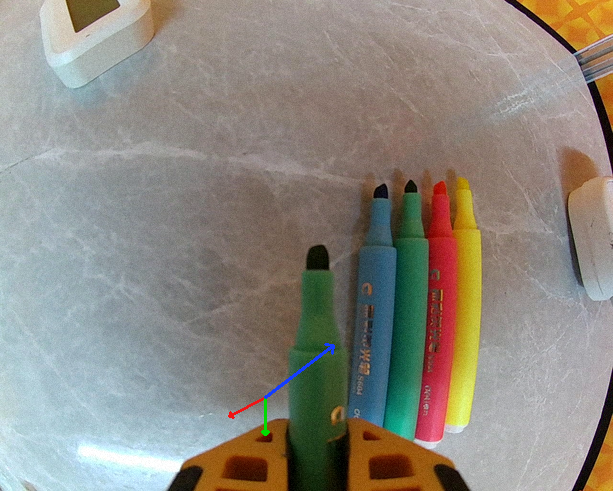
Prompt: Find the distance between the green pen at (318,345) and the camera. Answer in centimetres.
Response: 7.2 cm

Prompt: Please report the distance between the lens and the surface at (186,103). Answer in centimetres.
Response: 11.5 cm

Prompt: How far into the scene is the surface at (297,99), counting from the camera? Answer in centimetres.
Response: 12.6 cm

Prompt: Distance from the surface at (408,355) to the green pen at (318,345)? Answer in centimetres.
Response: 6.1 cm

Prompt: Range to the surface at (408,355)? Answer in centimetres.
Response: 11.8 cm

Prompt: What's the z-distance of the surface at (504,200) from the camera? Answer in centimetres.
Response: 15.3 cm

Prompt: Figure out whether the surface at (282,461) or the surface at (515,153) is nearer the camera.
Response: the surface at (282,461)

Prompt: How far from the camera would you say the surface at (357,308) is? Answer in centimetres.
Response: 12.2 cm

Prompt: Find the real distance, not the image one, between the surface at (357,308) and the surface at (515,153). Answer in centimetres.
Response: 14.3 cm

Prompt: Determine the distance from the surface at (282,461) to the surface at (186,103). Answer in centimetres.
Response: 13.3 cm

